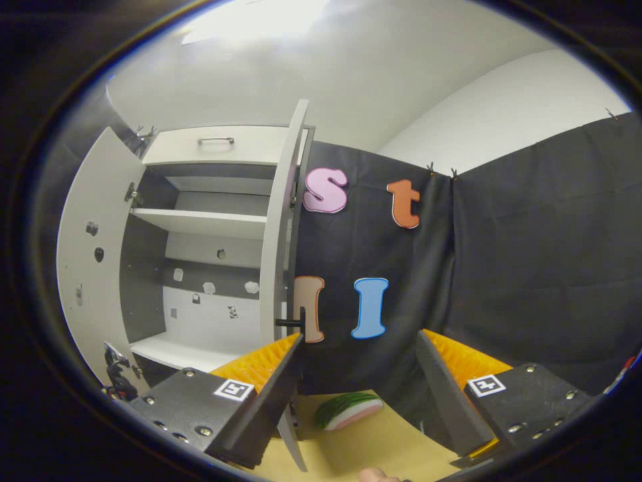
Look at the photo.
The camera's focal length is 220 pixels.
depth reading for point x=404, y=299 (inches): 35.9
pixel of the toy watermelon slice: x=347, y=408
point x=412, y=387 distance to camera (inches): 32.5
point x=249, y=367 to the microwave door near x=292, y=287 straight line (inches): No microwave door in view.
